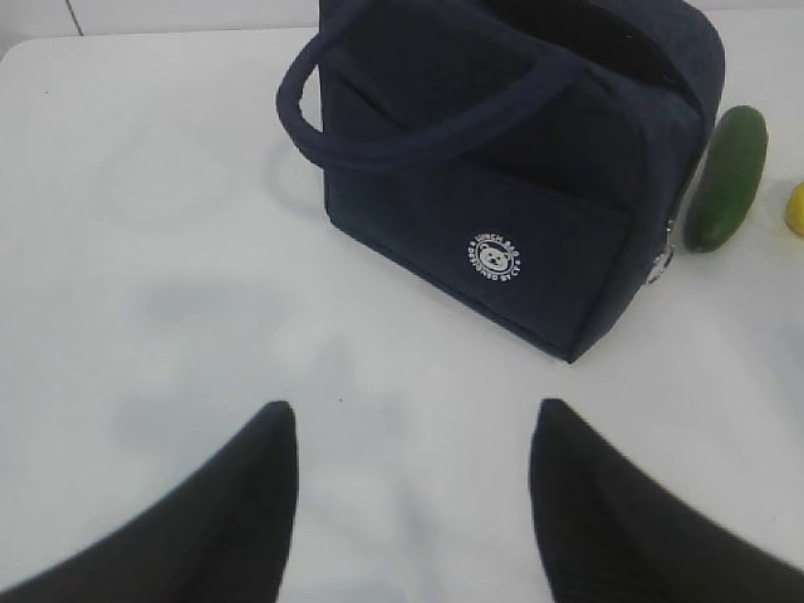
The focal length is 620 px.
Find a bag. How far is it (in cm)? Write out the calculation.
Location: (509, 145)
Opposite edges: (316, 36), (678, 206)
Apparent span = √((678 - 316)² + (206 - 36)²) = 400 px
Real span ≈ 20.4 cm
Depth = focal length × real span / apparent span = 620 × 20.4 / 400 = 31.6 cm
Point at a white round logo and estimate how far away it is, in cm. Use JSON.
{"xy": [493, 254], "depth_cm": 35.9}
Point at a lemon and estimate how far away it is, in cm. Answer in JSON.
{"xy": [794, 219], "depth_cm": 44.7}
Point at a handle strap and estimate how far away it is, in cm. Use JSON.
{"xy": [434, 145], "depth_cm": 26.2}
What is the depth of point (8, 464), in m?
0.35
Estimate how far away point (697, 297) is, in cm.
42.1
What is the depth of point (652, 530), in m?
0.07
